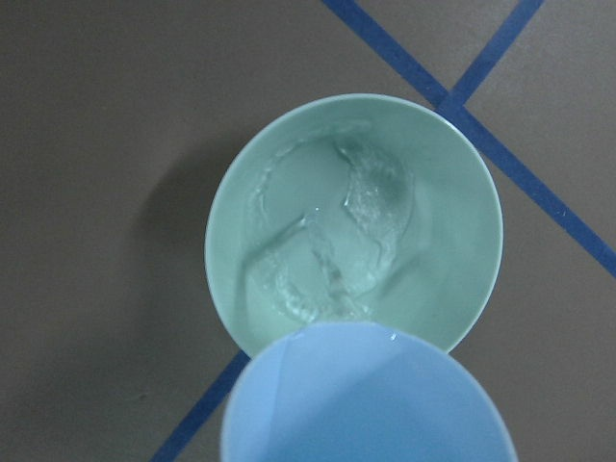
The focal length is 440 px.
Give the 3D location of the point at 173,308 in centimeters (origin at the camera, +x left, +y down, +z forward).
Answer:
(6.3, 3.7, 20.7)

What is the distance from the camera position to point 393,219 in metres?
0.210

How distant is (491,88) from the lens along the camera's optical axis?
8.32 inches

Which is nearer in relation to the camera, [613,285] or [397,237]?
[397,237]

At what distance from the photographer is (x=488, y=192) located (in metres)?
0.178

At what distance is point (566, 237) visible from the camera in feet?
0.766

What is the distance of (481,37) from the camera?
0.206 m

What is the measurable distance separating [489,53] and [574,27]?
0.148 ft

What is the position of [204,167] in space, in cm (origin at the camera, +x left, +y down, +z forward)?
(4.6, -2.7, 19.8)

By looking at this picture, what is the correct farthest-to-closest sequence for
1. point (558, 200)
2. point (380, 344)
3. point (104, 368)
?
point (558, 200) → point (104, 368) → point (380, 344)

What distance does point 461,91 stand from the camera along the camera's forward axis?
0.688 ft

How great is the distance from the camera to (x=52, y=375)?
0.670 feet

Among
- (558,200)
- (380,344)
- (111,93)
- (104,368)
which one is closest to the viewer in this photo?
(380,344)

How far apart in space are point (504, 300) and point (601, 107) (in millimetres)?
109

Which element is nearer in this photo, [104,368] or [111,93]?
[111,93]

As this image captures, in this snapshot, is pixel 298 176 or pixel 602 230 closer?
pixel 298 176

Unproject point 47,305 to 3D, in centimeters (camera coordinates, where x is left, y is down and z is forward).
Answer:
(11.6, 3.4, 19.8)

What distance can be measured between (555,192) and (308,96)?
0.136 metres

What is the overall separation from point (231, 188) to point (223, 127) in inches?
1.65

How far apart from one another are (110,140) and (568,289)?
0.241 meters

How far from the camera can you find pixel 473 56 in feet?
0.680

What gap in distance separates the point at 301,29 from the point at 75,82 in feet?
0.320

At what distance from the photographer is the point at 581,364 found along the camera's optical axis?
0.250 meters
